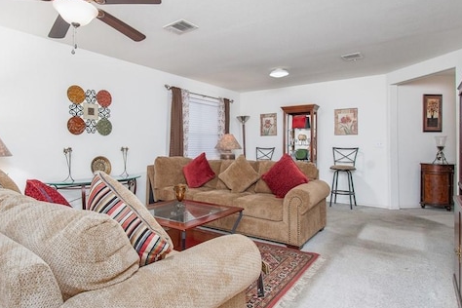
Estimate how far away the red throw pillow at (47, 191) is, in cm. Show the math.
Opposite edges: (24, 187), (71, 206)
True span ≈ 24.3 cm
Span in the image = √((71 - 24)² + (206 - 187)²) = 51 px
Focal length ≈ 290 px
Depth = focal length × true span / span in the image = 290 × 24.3 / 51 = 138.2 cm
